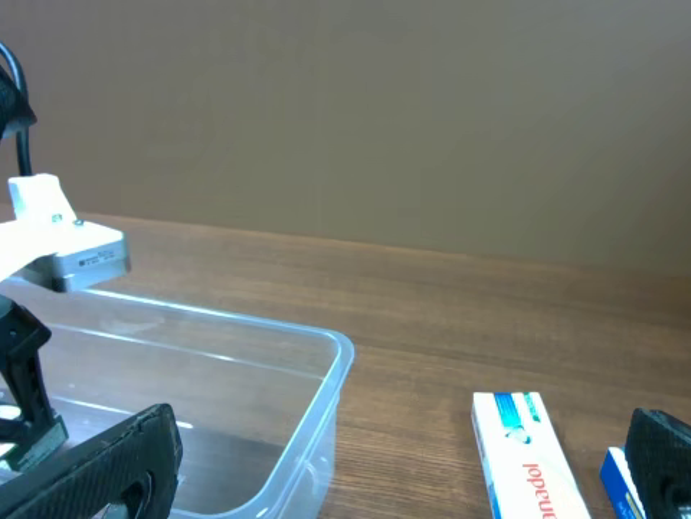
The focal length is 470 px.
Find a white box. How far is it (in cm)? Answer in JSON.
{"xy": [533, 490], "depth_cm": 27.9}
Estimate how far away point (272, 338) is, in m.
0.281
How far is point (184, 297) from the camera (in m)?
0.494
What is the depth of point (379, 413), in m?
0.361
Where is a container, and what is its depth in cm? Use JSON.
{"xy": [245, 372], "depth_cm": 30.4}
